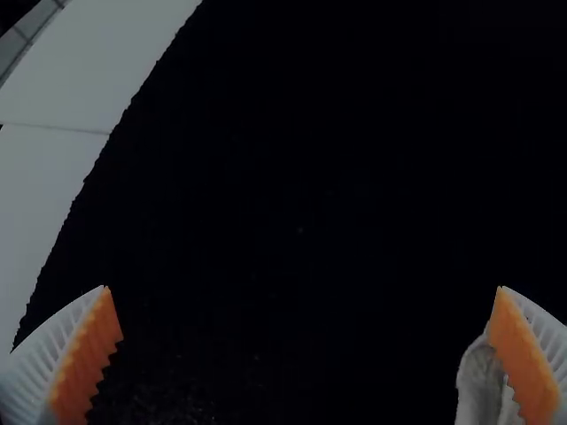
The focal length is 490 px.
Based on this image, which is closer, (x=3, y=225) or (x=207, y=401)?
(x=207, y=401)

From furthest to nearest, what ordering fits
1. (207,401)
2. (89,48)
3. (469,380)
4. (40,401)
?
(89,48) → (207,401) → (469,380) → (40,401)

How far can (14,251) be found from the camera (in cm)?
29.9

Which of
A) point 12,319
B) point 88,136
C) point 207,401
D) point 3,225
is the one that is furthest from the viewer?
point 88,136

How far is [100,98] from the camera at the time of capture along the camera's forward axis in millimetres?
370

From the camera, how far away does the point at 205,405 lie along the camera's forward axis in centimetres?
22.9

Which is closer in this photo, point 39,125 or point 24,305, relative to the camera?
point 24,305

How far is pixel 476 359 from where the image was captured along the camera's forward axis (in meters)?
0.183

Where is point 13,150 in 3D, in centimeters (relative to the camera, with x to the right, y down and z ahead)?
(-26.1, -6.3, 35.1)

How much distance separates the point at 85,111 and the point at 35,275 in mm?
152

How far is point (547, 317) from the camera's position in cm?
9.5

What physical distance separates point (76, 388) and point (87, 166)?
0.289 m

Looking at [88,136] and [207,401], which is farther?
[88,136]

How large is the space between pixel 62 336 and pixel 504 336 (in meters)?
0.100

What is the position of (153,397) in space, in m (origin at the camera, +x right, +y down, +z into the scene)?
(-0.082, 0.094, 0.231)

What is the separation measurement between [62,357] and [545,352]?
0.099 m

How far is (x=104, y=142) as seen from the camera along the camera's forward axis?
347 millimetres

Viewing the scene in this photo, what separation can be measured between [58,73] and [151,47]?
10.3 centimetres

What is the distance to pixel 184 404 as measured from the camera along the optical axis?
0.230 meters

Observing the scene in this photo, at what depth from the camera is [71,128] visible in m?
0.356

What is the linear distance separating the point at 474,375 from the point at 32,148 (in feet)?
1.213

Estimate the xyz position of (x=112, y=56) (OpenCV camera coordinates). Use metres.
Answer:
(-0.183, -0.154, 0.397)

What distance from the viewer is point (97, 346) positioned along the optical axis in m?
0.097
